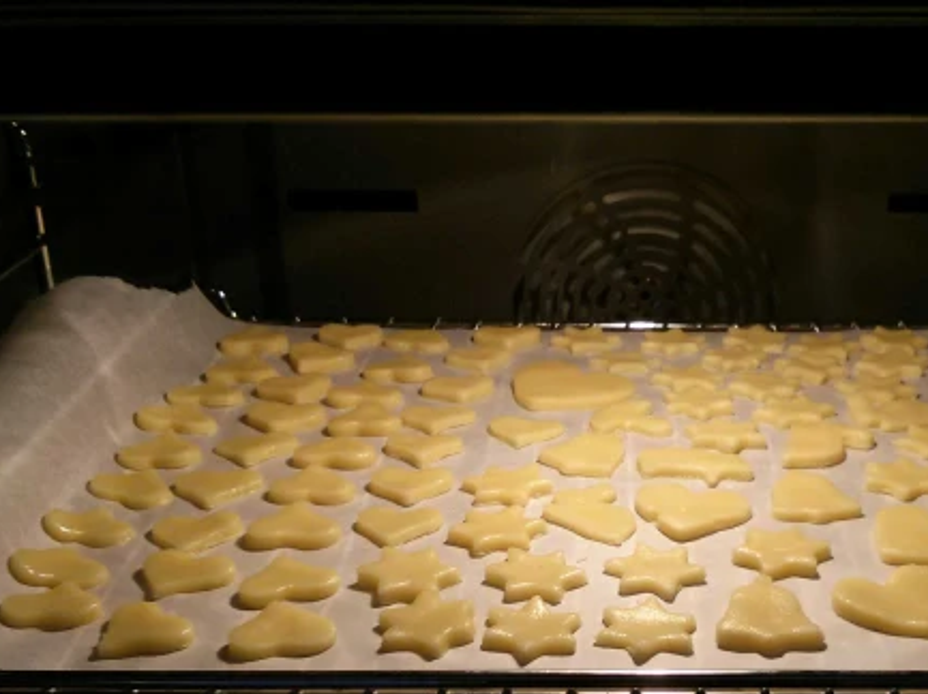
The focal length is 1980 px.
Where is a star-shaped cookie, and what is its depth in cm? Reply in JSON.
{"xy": [534, 577], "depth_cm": 79.8}
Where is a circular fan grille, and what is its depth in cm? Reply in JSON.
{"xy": [646, 253], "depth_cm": 98.0}
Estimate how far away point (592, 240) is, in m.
0.975
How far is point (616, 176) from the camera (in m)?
0.951
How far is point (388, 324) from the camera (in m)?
1.014
